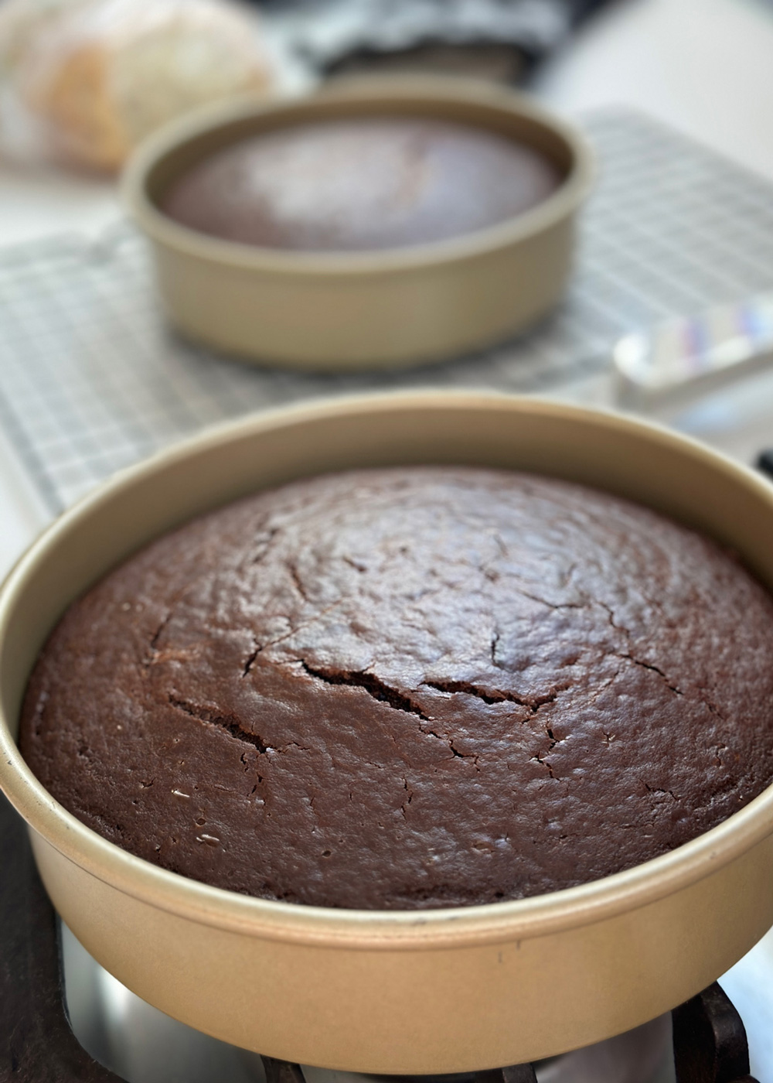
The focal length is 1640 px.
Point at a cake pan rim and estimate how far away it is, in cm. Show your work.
Pixel: (364, 257)
Edge pixels: (124, 196), (594, 167)
Apparent size = √((594 - 124)² + (196 - 167)²) = 471 px
Physical size ≈ 21.9 cm
Distance from the camera = focal length · physical size / apparent size = 1640 · 21.9 / 471 = 76.3 cm
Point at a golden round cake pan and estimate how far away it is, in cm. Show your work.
Pixel: (364, 283)
Edge pixels: (156, 260), (572, 227)
Apparent size = √((572 - 156)² + (260 - 227)²) = 417 px
Physical size ≈ 18.8 cm
Distance from the camera = focal length · physical size / apparent size = 1640 · 18.8 / 417 = 73.9 cm
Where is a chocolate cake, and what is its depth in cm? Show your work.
Pixel: (362, 186)
Edge pixels: (160, 202), (556, 172)
Apparent size = √((556 - 160)² + (202 - 172)²) = 397 px
Physical size ≈ 19.1 cm
Distance from the camera = focal length · physical size / apparent size = 1640 · 19.1 / 397 = 78.9 cm
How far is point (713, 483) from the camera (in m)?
0.55
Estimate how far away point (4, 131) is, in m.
1.01
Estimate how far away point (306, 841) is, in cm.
47.4
